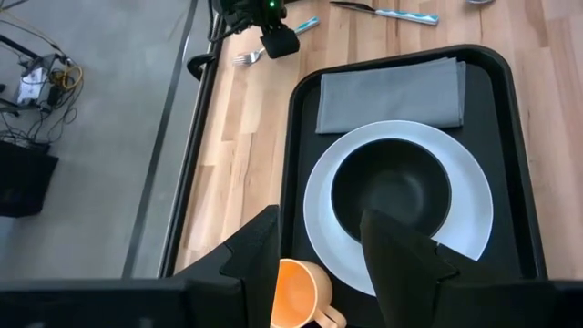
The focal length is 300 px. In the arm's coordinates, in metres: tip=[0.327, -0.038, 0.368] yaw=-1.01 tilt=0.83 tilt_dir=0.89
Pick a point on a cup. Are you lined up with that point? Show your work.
Cup: at (301, 291)
Going straight down, the gripper lands at: (390, 279)
Error right in the image: about -0.125 m
Error up in the image: about -0.015 m
Image right, in the arm's axes = (cos(yaw), sin(yaw)) = (cos(-1.01), sin(-1.01)) = (0.532, -0.847)
Image up, in the arm's axes = (-sin(yaw), cos(yaw)) = (0.847, 0.532)
Move = error right * image right + error up * image up = -0.125 * (0.532, -0.847) + (-0.015) * (0.847, 0.532) = (-0.079, 0.098) m
New position = tip + move = (0.327, -0.038) + (-0.079, 0.098) = (0.248, 0.060) m
Length of the move = sqrt((-0.079)^2 + 0.098^2) = 0.126 m
Lined up (within 0.02 m)? 0.126 >= 0.02, so no
